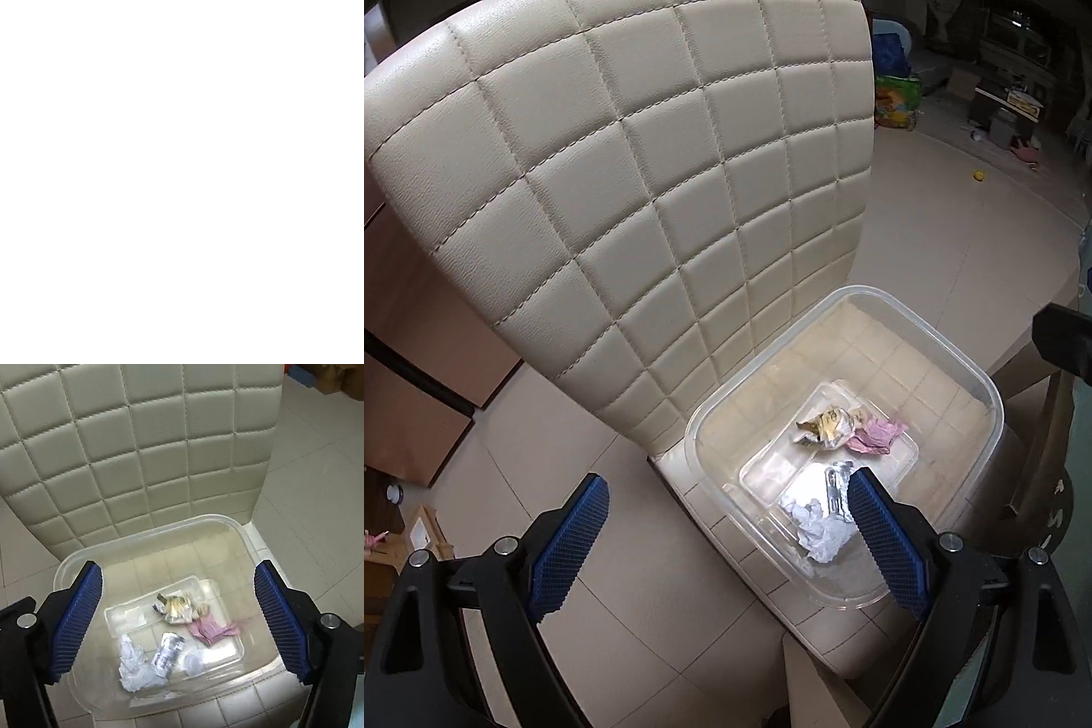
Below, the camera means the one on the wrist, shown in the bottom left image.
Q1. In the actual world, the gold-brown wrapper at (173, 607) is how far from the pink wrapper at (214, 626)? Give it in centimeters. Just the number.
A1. 8

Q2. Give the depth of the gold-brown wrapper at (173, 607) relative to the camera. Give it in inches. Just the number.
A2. 17

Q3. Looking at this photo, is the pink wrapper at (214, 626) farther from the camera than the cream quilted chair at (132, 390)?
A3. Yes.

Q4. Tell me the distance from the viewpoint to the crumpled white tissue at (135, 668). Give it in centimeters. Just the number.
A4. 43

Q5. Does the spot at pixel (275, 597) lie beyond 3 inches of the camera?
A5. Yes.

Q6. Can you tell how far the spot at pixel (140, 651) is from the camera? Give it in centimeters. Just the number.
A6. 44

